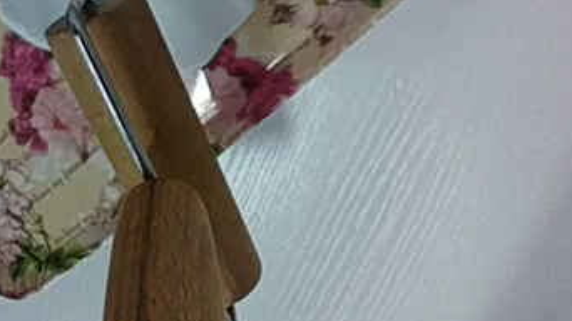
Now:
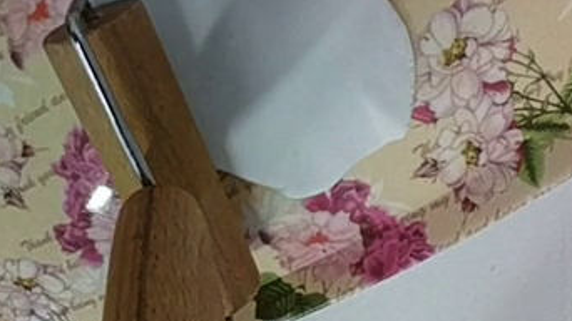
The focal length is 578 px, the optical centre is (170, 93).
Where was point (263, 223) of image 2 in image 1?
hidden
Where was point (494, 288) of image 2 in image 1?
[397, 132]
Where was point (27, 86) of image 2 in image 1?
out of view
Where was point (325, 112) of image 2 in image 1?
out of view
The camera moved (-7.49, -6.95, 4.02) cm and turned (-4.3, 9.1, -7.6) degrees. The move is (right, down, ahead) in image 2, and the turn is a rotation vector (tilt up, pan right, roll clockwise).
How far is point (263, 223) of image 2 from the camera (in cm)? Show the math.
In image 1: hidden, so can't triangulate
Depth by eye ≈ 19.9 cm
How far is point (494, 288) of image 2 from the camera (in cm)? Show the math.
In image 1: (397, 132)
Lens distortion: too large to triangulate
Depth by eye ≈ 19.8 cm
